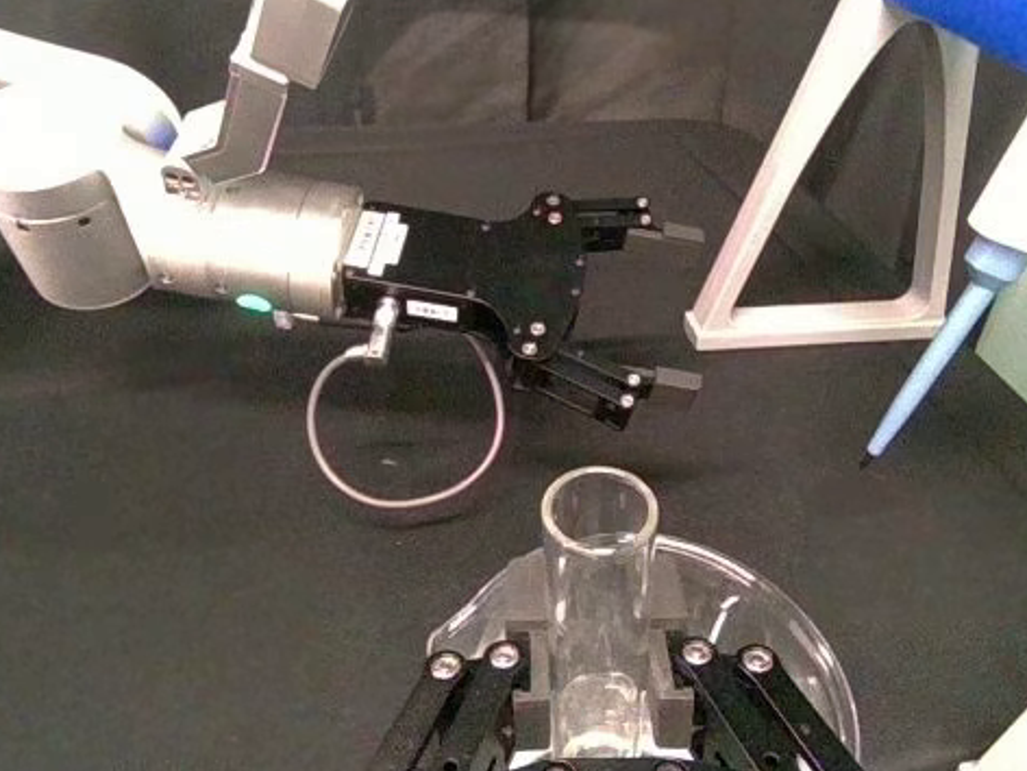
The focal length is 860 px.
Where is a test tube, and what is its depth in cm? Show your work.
Position in the image: (599, 508)
Endpoints: (551, 612), (647, 612)
Apparent size = 647 − 551 = 96 px
Actual size ≈ 1.5 cm
Depth = focal length × actual size / apparent size = 860 × 1.5 / 96 = 13.4 cm
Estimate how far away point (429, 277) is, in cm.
34.5
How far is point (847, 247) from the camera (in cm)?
62.3
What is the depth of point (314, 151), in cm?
72.8
